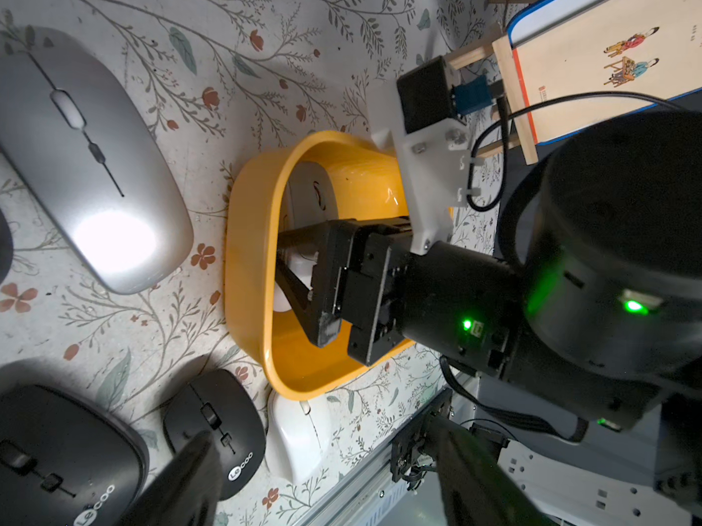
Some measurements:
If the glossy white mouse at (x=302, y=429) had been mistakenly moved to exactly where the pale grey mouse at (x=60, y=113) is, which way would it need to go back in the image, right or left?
right
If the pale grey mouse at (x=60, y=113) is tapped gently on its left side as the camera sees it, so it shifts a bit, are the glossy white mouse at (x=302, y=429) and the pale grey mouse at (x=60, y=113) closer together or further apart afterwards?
closer together
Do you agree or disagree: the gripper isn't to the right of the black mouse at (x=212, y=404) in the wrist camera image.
disagree
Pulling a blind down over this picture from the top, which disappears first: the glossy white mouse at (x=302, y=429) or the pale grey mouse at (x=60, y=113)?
the pale grey mouse
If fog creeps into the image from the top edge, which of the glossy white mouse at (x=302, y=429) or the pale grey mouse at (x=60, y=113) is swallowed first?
the pale grey mouse
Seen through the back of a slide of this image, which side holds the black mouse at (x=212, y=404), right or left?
right
